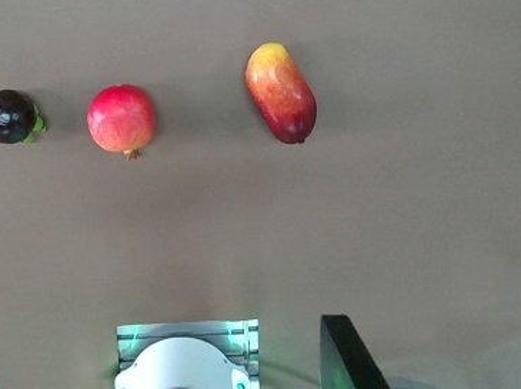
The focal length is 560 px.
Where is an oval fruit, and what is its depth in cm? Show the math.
Position in the image: (279, 87)
Edge pixels: (257, 49), (305, 137)
Apparent size = sqrt((305 - 257)^2 + (137 - 49)^2) = 100 px
True size ≈ 11.5 cm
Depth = focal length * true size / apparent size = 560 * 11.5 / 100 = 64.4 cm
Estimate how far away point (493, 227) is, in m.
0.732
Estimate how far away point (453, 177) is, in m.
0.709
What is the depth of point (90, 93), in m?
0.672
